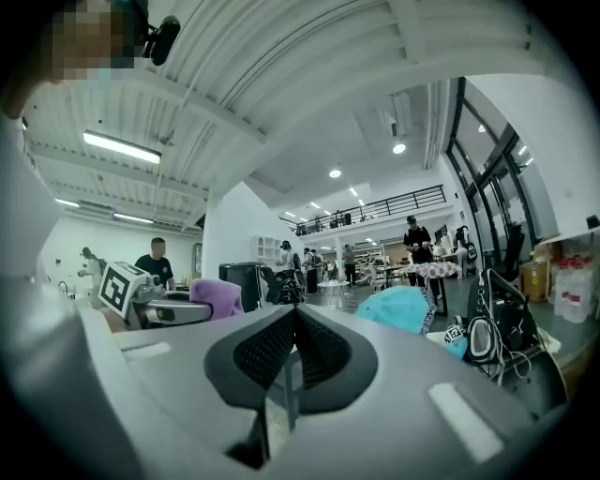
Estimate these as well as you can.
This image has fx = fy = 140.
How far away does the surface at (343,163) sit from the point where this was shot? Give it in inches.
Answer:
264.7
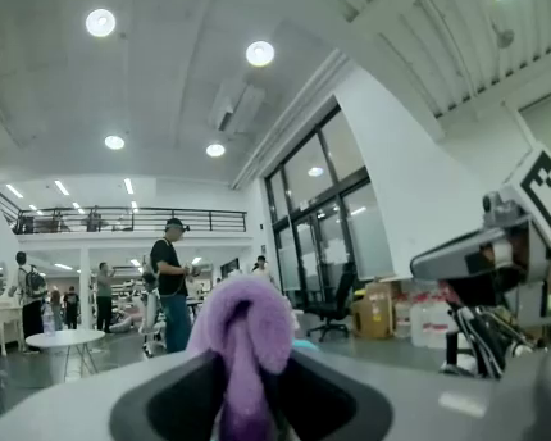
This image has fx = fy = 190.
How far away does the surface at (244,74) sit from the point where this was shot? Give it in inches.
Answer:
173.1
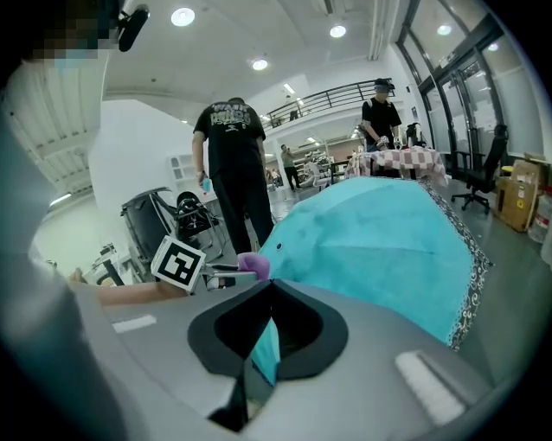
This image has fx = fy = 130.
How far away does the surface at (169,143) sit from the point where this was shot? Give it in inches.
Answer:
94.8
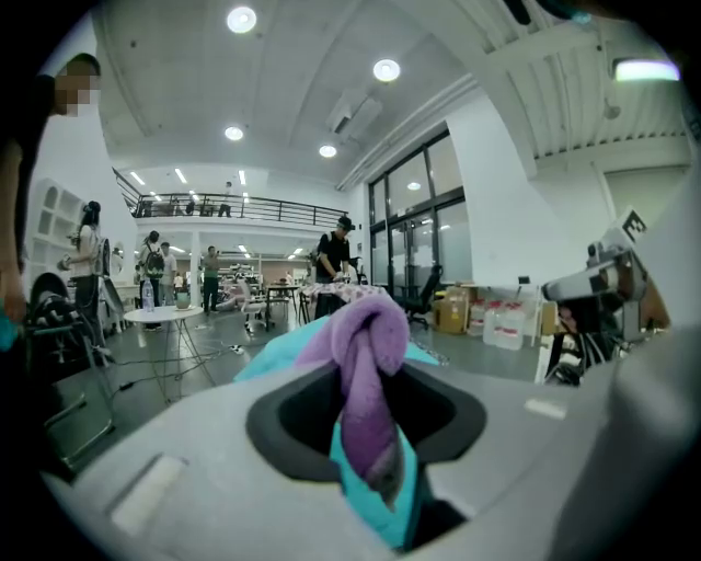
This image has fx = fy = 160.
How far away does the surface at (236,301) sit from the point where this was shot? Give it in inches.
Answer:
172.1
